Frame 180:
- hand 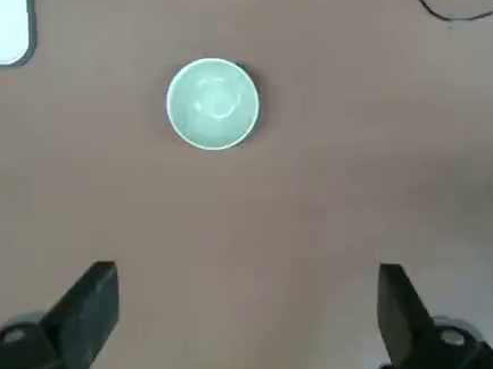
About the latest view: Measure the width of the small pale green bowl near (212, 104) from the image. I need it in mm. 125
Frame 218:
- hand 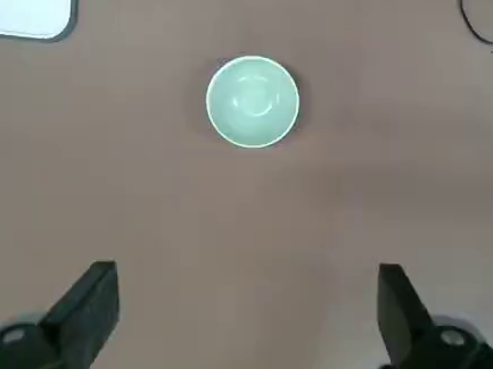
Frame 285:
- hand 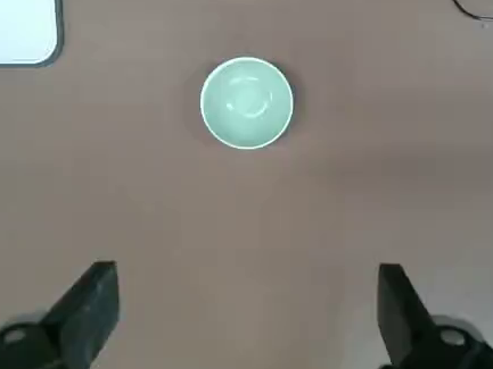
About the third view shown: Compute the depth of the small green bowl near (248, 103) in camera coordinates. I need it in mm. 621
